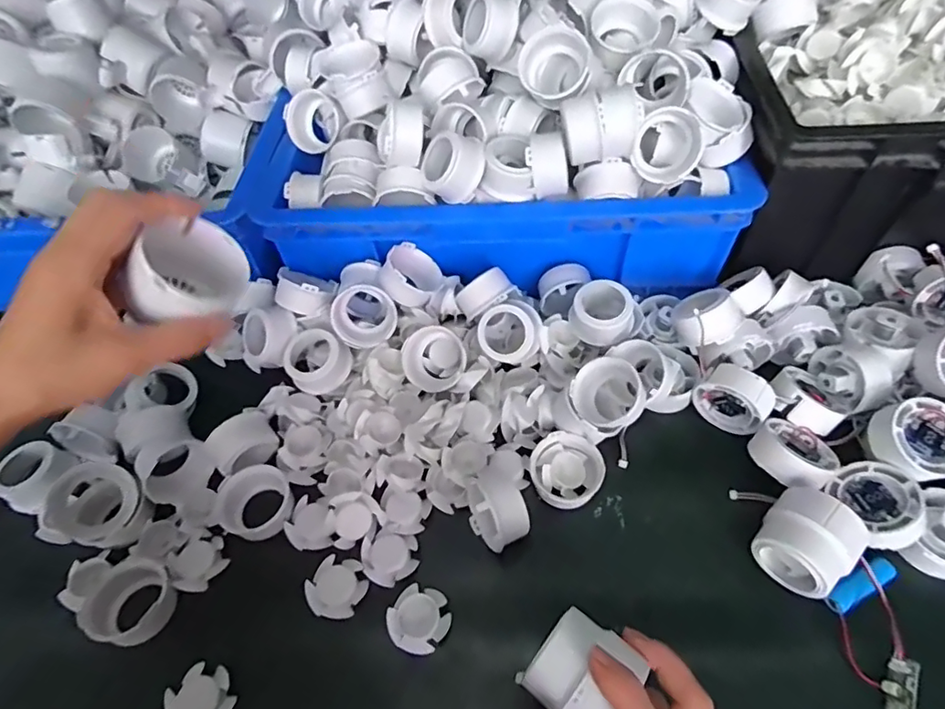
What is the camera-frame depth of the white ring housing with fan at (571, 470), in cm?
41.7
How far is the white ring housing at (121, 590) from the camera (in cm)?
37.8
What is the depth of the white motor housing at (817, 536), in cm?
36.0
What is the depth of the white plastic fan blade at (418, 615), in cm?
36.8
